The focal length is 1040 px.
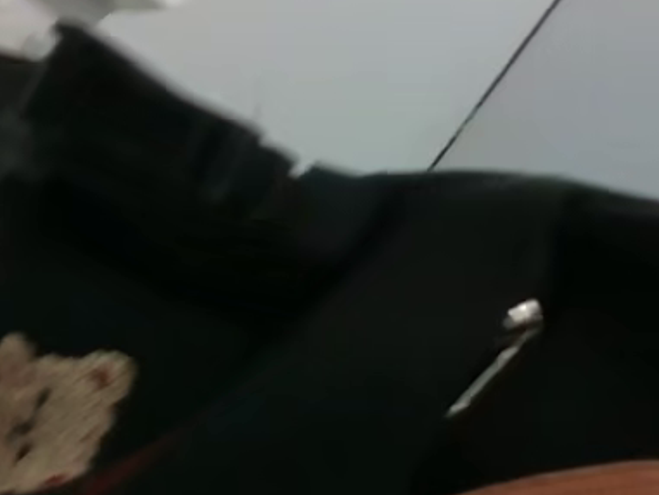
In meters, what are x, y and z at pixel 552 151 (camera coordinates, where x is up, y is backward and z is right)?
(0.076, -0.821, 0.175)

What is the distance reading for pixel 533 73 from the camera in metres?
0.893

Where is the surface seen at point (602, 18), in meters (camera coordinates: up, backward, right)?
(0.194, -0.894, 0.232)

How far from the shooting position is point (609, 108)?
0.819 m

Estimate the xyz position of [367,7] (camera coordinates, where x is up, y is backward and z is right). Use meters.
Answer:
(0.184, -0.824, 0.030)

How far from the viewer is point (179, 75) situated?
75.6 cm

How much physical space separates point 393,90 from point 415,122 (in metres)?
0.034

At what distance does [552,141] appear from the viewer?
2.717ft

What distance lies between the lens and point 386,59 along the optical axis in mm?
841

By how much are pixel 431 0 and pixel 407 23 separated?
0.029m

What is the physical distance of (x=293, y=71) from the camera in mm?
801

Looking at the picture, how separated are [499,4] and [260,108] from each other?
238mm

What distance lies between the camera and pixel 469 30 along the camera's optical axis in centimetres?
87.8

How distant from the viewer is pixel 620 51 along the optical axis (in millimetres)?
857

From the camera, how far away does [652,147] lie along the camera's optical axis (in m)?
0.767
